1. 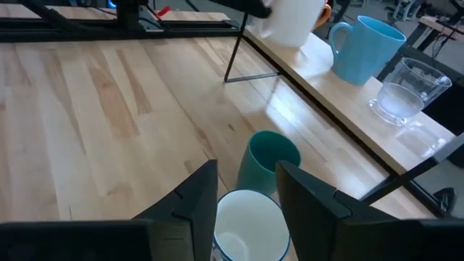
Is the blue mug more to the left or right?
Right.
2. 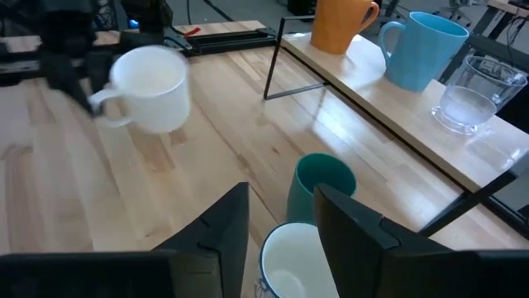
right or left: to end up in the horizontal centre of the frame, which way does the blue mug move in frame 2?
Left.
